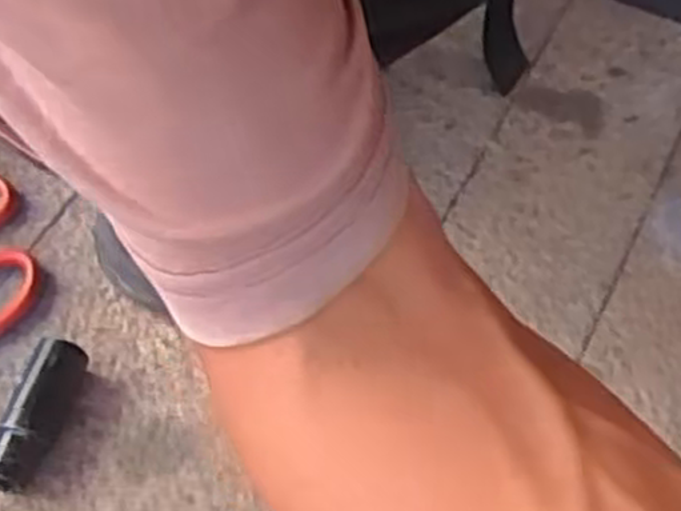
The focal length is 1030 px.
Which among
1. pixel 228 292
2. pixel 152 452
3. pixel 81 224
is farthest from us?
pixel 81 224

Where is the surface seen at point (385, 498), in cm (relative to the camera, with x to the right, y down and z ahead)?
(1.0, 5.5, 23.3)

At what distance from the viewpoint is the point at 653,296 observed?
0.565 meters

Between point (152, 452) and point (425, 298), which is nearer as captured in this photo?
point (425, 298)

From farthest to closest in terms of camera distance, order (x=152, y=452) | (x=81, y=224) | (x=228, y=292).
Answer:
1. (x=81, y=224)
2. (x=152, y=452)
3. (x=228, y=292)

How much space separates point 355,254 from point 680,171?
42.7cm

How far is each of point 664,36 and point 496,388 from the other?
1.641ft

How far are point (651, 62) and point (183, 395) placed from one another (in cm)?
36.9

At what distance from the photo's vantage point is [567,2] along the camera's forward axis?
701 millimetres

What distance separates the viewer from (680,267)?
22.72 inches

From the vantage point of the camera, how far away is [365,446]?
23.6 cm

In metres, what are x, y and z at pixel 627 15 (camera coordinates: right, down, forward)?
(0.188, -0.158, 0.691)

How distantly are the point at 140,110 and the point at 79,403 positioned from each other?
1.070 feet

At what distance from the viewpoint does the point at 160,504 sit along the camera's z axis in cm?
49.3

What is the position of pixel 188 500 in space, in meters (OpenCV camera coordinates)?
(-0.073, 0.118, 0.494)

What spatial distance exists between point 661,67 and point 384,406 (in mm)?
496

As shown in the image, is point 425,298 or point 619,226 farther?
point 619,226

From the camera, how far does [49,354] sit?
511 millimetres

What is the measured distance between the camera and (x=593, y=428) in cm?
24.5

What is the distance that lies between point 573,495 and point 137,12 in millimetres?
141

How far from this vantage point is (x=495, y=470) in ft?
0.761

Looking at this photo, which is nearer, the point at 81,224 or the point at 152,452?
the point at 152,452

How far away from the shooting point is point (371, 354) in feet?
0.801
